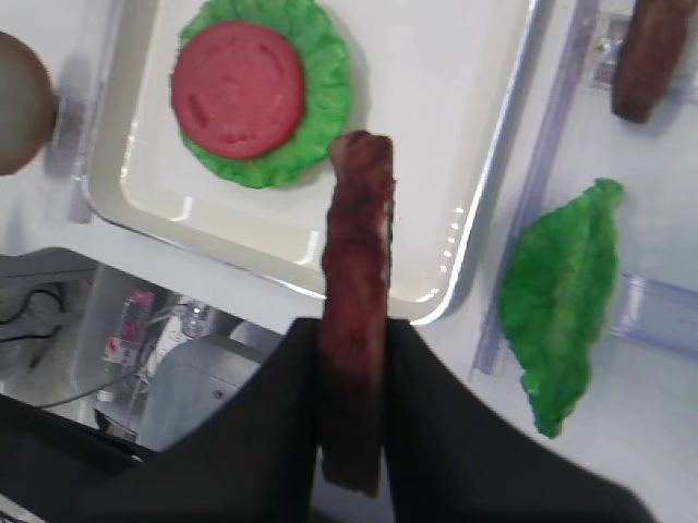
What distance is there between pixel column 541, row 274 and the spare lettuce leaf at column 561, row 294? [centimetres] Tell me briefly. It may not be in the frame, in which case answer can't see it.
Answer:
Somewhere around 3.4 cm.
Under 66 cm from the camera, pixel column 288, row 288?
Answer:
Yes
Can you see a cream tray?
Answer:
Yes
